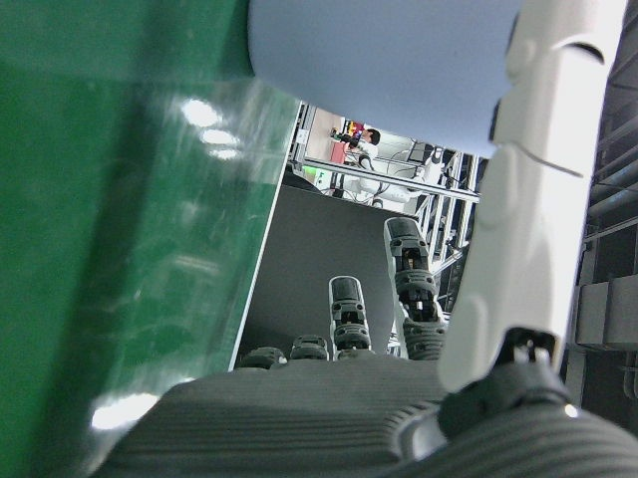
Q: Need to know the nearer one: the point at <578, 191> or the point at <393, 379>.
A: the point at <578, 191>
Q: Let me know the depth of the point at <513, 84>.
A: about 77 mm
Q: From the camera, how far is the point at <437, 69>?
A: about 142 mm
